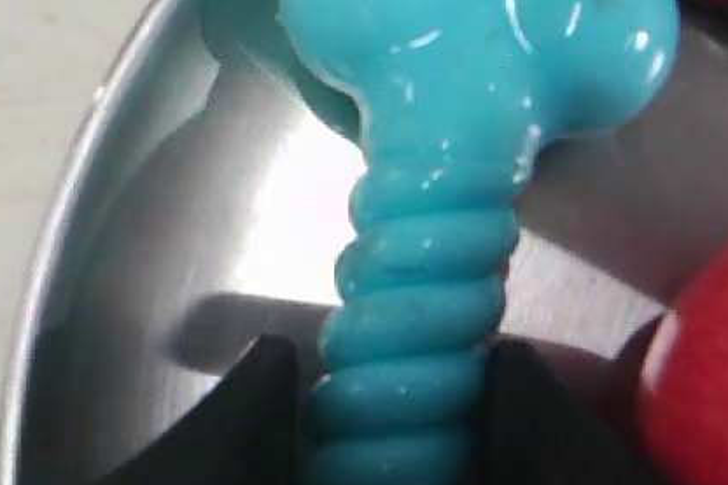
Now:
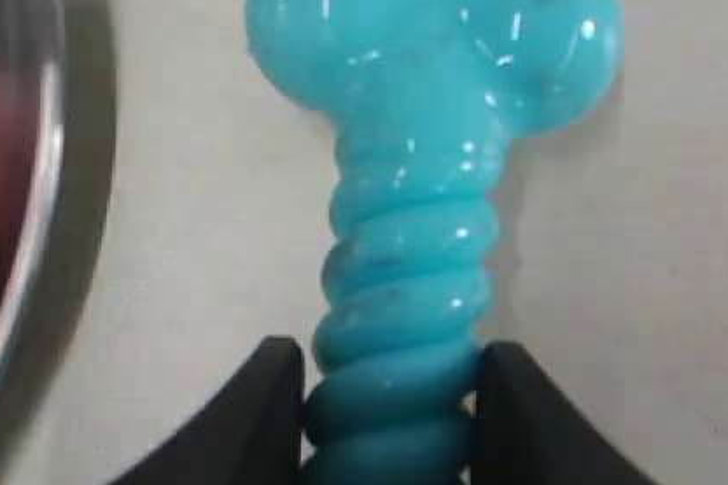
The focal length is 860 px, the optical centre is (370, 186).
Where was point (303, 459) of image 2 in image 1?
moved
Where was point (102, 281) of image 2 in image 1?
out of view
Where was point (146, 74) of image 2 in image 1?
out of view
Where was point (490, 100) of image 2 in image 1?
moved
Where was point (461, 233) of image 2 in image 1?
moved
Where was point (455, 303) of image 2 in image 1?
moved
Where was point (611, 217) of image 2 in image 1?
out of view
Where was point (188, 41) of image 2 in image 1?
out of view
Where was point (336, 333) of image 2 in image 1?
moved
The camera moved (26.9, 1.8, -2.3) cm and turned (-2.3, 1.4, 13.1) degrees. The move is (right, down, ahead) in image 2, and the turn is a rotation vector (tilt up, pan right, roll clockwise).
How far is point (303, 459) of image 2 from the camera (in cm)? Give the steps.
Match in image 1: it moved, so can't triangulate
Estimated depth ≈ 11.5 cm
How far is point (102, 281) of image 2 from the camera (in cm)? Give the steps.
Match in image 1: out of view, so can't triangulate
Estimated depth ≈ 14.8 cm
